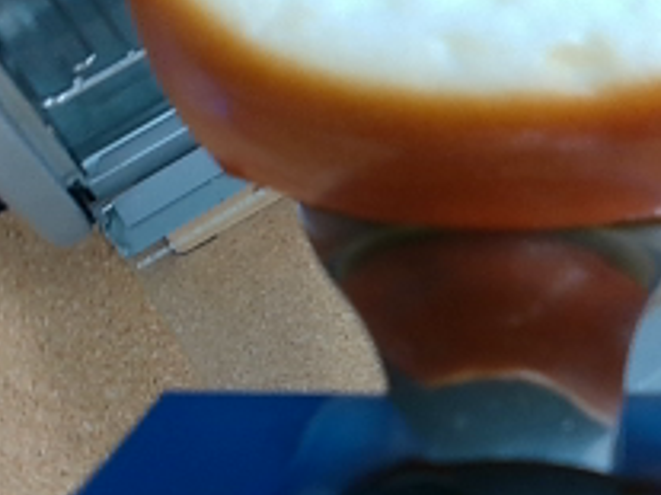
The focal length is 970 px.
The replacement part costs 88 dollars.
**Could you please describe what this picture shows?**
A blurry orange-brown object with a pale top is very close to the camera, above a speckled tan surface with a grey, partly see-through item at the upper left and a blue shape along the bottom.

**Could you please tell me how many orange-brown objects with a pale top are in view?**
There is one orange-brown object with a pale top.

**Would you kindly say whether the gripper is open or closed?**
It can't be clearly told from this view.

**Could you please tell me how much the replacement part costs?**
88 dollars

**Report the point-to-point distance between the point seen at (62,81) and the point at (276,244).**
About 0.139 m, straight-line.

